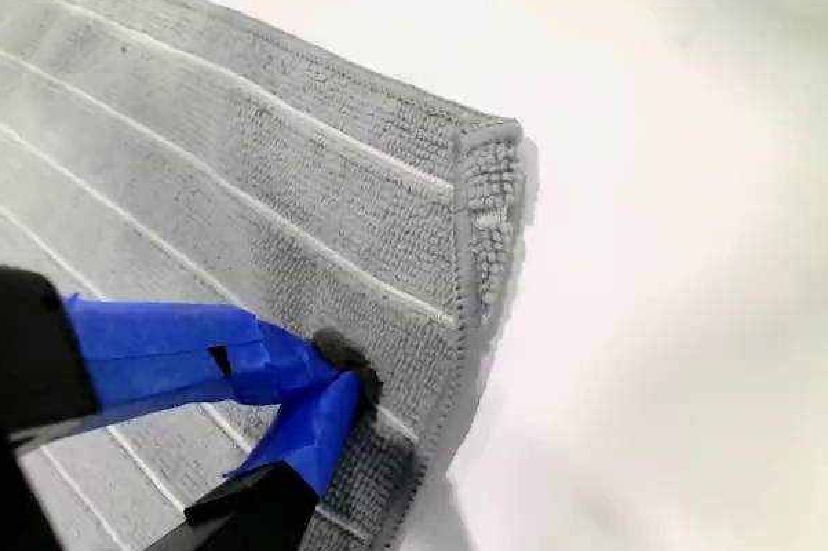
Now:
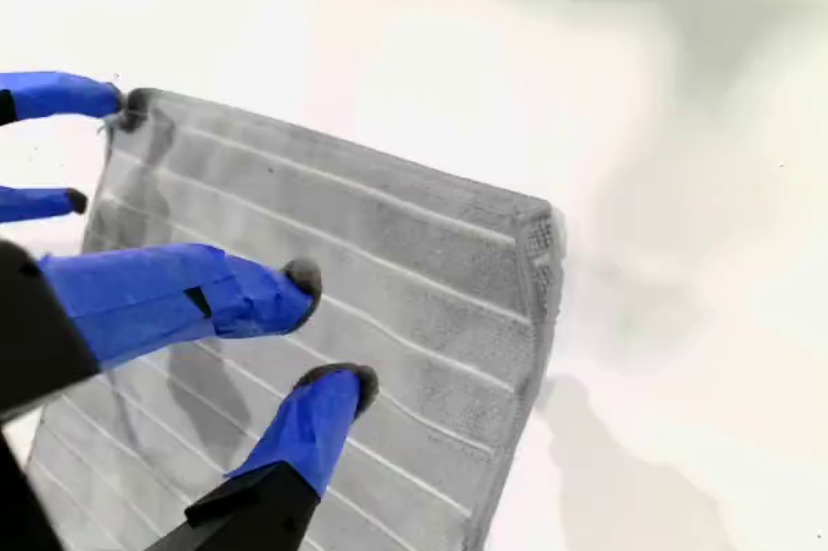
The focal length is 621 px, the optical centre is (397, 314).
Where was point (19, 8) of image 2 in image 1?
out of view
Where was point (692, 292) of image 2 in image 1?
[727, 539]
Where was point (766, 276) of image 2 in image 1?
out of view
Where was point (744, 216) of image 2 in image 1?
out of view
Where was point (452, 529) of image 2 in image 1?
out of view
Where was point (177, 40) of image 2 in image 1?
out of view
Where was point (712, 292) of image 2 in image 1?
out of view
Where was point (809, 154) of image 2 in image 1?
out of view
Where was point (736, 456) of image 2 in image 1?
out of view
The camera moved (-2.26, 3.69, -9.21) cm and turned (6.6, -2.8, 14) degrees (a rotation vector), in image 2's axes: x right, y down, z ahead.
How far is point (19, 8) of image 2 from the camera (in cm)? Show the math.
In image 1: out of view, so can't triangulate
Estimated depth ≈ 45.7 cm
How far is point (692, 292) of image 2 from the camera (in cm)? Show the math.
In image 1: (727, 539)
Lens distortion: small
Without the rotation = (727, 539) rotated by (-6.6, 2.8, -14) degrees = (840, 532)
Disparity in y = 532 − 292 = 240 px
Pixels from centre = 532 − 314 = 218 px
Depth = (focal length × move down − pixels from centre × move ahead) / disparity = (621 × 3.69 − 218 × (-9.21)) / 240 = (2291.49 − (-2007.78)) / 240 = 4299.27 / 240 = 17.9 cm
